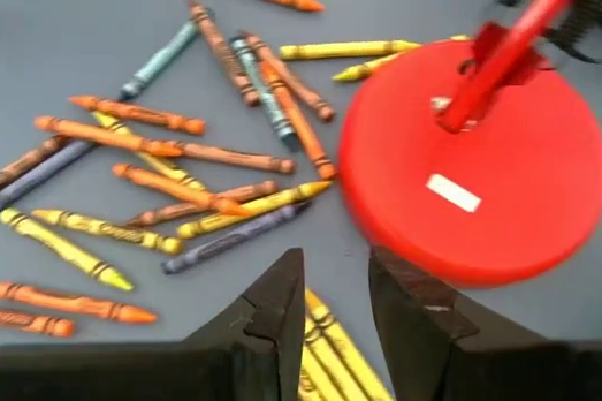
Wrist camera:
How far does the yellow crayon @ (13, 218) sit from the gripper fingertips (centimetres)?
~21.2 centimetres.
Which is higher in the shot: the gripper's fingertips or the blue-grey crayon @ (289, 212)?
The blue-grey crayon @ (289, 212).
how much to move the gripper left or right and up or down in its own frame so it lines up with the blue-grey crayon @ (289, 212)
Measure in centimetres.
Left by 1.8 centimetres / down by 2.3 centimetres.
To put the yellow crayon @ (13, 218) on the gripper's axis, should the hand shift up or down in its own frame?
Down.
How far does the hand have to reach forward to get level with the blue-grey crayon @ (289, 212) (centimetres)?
~10.6 centimetres.
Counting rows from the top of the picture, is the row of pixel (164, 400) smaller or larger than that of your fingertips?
Larger.
